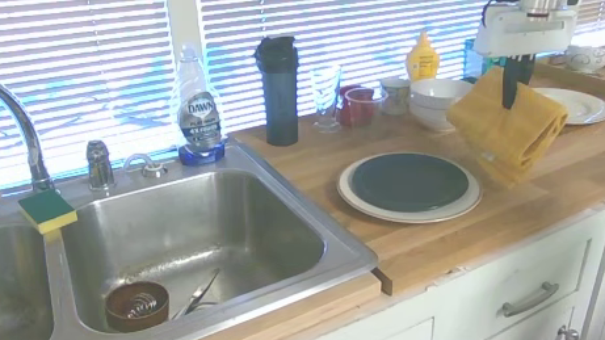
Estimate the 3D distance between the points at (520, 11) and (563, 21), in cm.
11.1
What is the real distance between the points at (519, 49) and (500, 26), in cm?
6.3
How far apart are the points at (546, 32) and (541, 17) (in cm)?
4.6
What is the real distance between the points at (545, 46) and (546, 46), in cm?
0.3
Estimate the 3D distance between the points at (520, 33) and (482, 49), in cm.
7.3
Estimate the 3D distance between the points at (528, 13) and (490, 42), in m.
0.09
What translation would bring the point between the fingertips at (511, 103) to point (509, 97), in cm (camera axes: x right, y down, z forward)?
-0.7, -0.8, -1.1
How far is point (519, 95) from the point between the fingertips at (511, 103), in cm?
2.1
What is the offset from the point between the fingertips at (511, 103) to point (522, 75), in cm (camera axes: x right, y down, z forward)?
0.9, -4.5, -3.0
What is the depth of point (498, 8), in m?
0.84
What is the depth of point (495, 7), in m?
0.83
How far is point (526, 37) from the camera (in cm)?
87.0
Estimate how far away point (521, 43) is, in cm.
87.0
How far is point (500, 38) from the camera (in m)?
0.85
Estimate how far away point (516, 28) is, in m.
0.85
